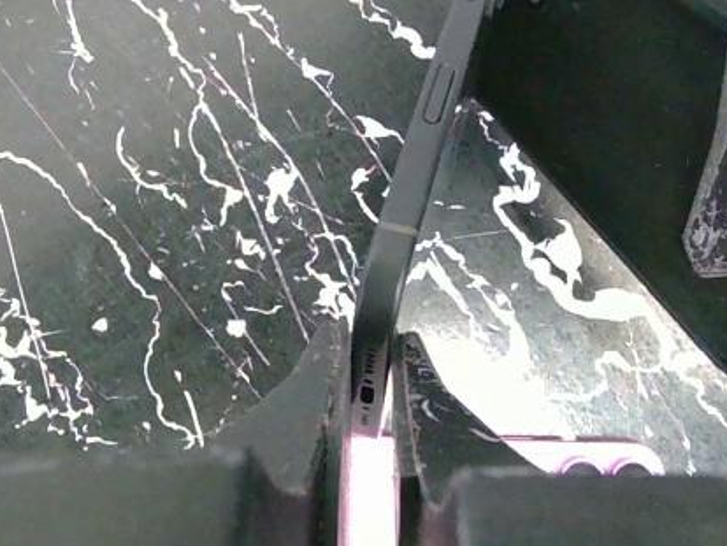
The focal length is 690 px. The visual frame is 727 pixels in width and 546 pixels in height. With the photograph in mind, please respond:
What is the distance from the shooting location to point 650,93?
17.5 centimetres

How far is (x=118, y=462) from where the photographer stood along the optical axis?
35mm

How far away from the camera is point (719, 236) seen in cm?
16.1

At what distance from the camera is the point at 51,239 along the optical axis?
0.835 feet

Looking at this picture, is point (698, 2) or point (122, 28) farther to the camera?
point (122, 28)

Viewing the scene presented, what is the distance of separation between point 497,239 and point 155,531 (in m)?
0.229

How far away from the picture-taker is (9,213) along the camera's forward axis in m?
0.256

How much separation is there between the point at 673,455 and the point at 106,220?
225 millimetres

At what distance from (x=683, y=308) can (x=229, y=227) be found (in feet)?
0.516

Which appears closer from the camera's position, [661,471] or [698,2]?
[698,2]

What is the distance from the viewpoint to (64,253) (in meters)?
0.254

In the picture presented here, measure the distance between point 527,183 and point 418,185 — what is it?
5.22 inches

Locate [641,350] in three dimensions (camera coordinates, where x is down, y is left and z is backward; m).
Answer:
(0.029, -0.103, -0.250)

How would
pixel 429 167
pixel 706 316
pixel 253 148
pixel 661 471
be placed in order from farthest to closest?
pixel 253 148, pixel 661 471, pixel 706 316, pixel 429 167

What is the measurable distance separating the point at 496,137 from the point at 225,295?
11.8 centimetres

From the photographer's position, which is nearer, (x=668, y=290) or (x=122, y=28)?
(x=668, y=290)

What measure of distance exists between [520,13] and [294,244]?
0.371ft

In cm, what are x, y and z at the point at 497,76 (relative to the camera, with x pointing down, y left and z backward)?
(-6.4, -4.4, -22.1)

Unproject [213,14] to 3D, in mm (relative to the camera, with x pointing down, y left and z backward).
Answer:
(-102, 59, -268)

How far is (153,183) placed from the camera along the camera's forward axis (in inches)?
10.16

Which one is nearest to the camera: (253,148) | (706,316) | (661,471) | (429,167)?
(429,167)

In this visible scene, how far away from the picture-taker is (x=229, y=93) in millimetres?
264

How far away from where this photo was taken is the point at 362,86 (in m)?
0.264
